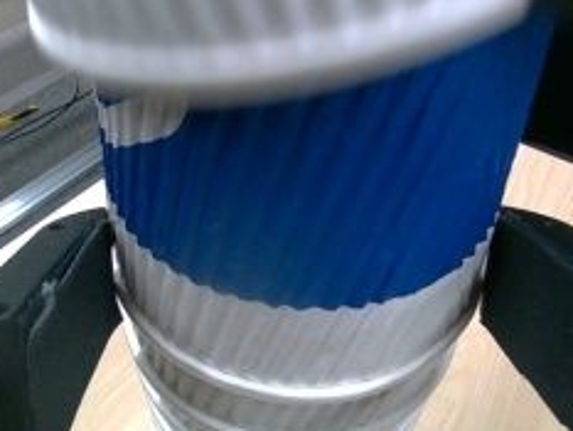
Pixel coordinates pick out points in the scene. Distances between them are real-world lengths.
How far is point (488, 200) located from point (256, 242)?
31 millimetres

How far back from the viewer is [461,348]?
1.349ft

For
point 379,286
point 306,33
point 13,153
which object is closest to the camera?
point 306,33

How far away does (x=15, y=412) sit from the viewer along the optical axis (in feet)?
0.218

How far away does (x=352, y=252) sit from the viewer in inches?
2.59

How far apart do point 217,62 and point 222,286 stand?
3.2 cm

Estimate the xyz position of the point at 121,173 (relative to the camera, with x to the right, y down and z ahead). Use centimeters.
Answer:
(-2.2, -0.6, 7.0)

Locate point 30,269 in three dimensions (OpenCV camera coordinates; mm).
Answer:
(-37, 8, 75)

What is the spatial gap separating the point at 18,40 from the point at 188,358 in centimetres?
200.3

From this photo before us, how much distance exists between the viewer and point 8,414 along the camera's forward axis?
0.066 m

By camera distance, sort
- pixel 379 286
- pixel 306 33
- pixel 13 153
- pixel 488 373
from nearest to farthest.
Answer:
pixel 306 33, pixel 379 286, pixel 488 373, pixel 13 153

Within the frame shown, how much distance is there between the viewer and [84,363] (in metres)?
0.084

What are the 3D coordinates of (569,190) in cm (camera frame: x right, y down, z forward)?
(27.5, -2.4, 54.0)

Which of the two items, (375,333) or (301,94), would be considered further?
(375,333)

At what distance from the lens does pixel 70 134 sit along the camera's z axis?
1596mm

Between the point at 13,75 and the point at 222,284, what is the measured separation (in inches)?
78.83

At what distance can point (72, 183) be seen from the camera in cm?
144.4

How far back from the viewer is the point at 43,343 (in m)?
0.070

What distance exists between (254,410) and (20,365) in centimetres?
3.5

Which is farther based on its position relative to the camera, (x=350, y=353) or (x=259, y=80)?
(x=350, y=353)

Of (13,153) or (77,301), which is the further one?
(13,153)

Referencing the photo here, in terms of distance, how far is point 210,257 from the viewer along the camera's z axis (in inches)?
2.69

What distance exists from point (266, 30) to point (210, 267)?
33 millimetres
